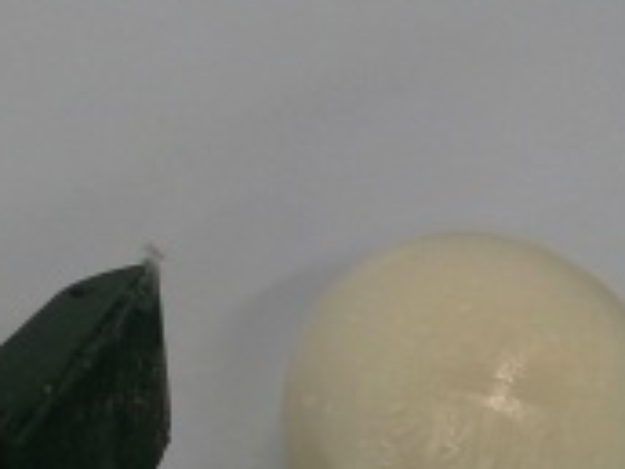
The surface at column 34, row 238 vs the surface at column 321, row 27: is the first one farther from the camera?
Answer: no
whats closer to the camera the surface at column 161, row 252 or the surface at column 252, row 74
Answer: It looks like the surface at column 161, row 252 is nearer.
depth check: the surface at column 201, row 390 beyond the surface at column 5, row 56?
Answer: no
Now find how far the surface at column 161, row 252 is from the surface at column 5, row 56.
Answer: Best guess: 7.8 cm.
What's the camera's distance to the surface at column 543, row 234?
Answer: Depth: 18.1 cm.
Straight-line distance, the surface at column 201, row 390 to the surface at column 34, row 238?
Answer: Best guess: 5.5 cm.
